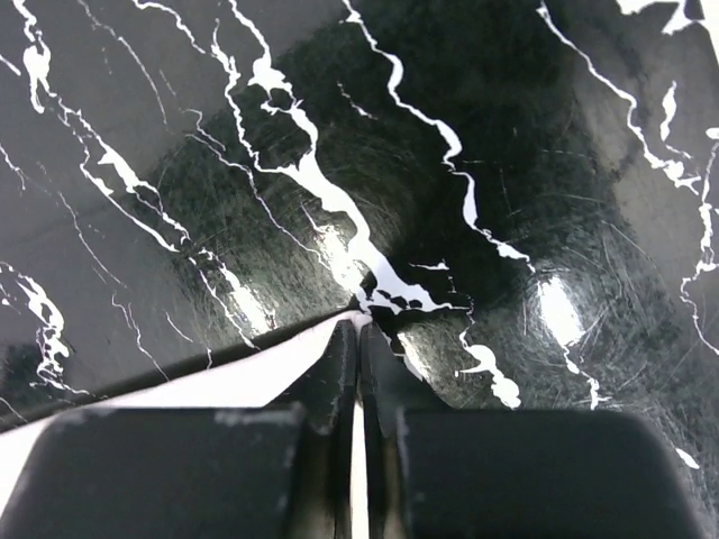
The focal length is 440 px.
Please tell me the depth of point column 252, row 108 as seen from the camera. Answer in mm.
128
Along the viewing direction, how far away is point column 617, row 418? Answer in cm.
3.4
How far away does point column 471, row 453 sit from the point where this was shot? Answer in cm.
3.2
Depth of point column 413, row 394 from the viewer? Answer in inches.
3.4
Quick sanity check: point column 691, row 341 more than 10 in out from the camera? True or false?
False
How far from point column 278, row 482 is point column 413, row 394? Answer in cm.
5.7
